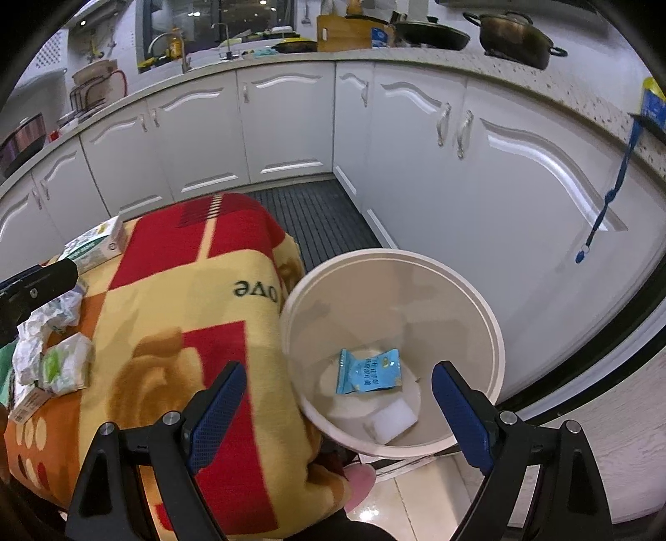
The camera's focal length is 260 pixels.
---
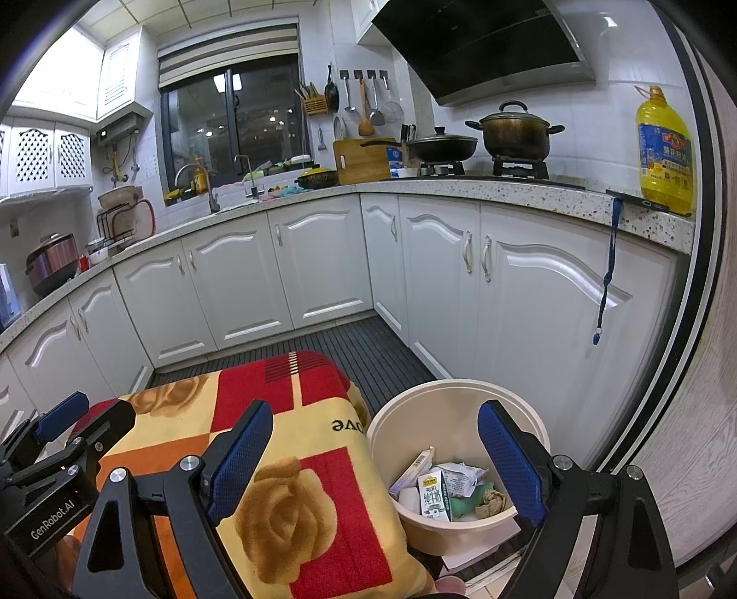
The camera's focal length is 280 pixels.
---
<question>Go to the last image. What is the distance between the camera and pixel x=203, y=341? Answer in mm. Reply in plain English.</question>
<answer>Pixel x=203, y=341 appears at a camera distance of 1373 millimetres.</answer>
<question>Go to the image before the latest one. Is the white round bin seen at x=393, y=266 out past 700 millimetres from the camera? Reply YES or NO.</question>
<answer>NO</answer>
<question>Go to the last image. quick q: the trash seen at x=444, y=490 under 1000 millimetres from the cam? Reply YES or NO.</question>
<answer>YES</answer>
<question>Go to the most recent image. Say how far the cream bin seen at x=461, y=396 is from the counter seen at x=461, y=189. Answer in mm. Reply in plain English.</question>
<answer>A string stretched from the cream bin seen at x=461, y=396 to the counter seen at x=461, y=189 would measure 442 millimetres.</answer>
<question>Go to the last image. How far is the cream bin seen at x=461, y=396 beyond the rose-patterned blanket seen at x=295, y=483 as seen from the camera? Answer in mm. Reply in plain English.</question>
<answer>Seen from the camera, the cream bin seen at x=461, y=396 lies further off than the rose-patterned blanket seen at x=295, y=483 by about 209 millimetres.</answer>
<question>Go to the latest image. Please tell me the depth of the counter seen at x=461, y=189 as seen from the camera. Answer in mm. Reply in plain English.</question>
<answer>The counter seen at x=461, y=189 has a depth from the camera of 563 millimetres.</answer>
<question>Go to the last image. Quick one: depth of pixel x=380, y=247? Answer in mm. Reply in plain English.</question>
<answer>Pixel x=380, y=247 appears at a camera distance of 1258 millimetres.</answer>
